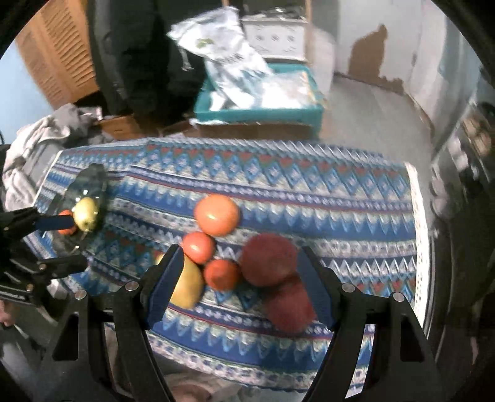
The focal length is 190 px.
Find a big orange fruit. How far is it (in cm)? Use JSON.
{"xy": [216, 214], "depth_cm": 26.5}
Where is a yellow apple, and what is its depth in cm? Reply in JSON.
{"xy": [85, 214], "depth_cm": 29.3}
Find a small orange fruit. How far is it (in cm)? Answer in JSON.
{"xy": [221, 273], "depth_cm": 23.4}
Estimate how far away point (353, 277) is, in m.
0.23
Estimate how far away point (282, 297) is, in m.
0.20
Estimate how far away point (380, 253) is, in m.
0.23
